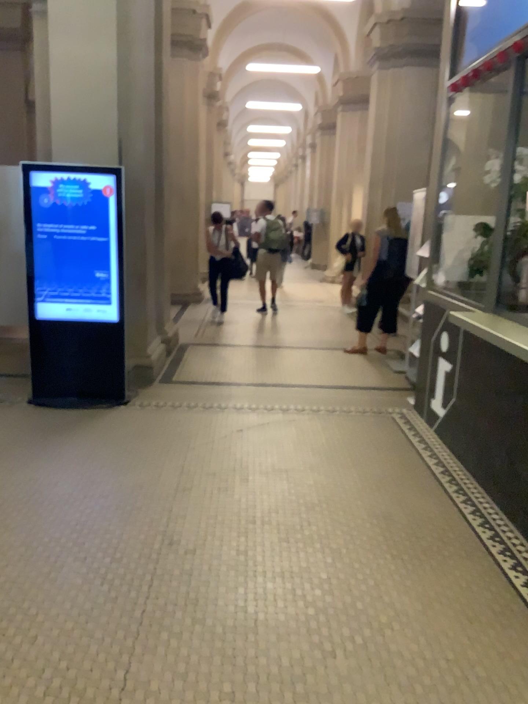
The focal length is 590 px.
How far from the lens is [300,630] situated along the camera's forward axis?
219cm

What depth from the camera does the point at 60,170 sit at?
443cm

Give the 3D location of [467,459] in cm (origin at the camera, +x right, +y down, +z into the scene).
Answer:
(124, 70, 359)

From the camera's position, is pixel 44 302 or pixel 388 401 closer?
pixel 44 302

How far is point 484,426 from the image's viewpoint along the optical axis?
134 inches

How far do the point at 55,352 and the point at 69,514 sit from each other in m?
1.80

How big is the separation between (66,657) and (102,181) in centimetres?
340

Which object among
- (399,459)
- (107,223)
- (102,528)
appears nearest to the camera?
(102,528)

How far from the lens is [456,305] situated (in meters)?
3.66

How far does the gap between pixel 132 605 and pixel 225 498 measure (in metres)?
0.96

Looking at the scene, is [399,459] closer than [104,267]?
Yes

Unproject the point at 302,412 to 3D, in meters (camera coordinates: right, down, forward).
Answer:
(0.31, 0.53, 4.60)

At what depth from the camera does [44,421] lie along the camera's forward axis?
426 cm

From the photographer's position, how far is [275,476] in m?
3.48

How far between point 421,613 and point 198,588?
0.89m

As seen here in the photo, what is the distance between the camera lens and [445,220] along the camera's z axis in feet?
15.5

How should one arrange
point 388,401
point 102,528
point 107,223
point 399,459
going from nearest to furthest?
point 102,528
point 399,459
point 107,223
point 388,401

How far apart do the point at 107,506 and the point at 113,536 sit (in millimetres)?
300

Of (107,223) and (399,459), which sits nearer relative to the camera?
(399,459)

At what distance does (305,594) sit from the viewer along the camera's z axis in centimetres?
240

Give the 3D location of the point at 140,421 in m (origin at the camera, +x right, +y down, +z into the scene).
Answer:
(-0.89, 0.56, 4.32)

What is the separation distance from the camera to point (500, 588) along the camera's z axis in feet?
8.14

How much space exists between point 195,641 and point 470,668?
0.96m
